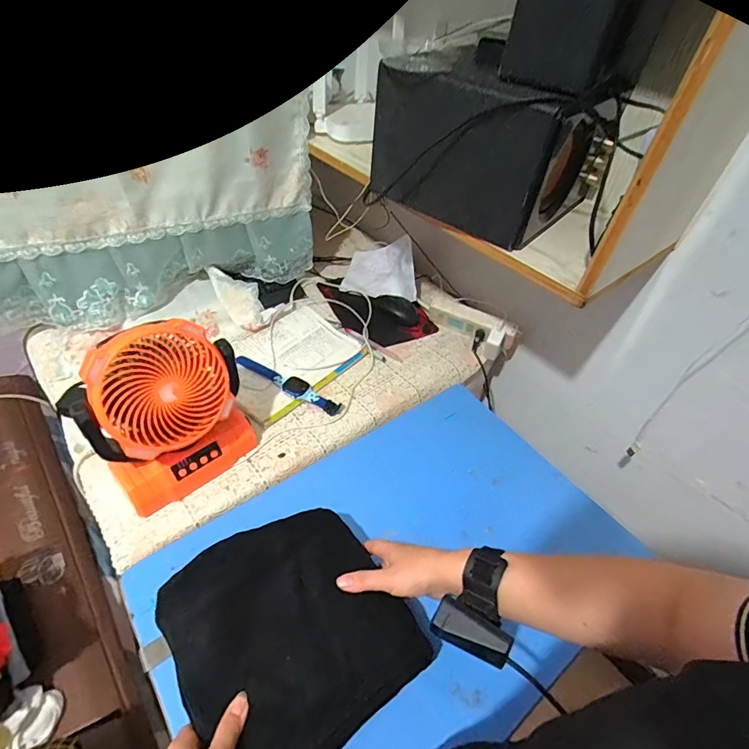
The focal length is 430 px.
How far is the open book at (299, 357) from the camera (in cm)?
83.4
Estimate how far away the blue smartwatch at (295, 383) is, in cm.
78.3
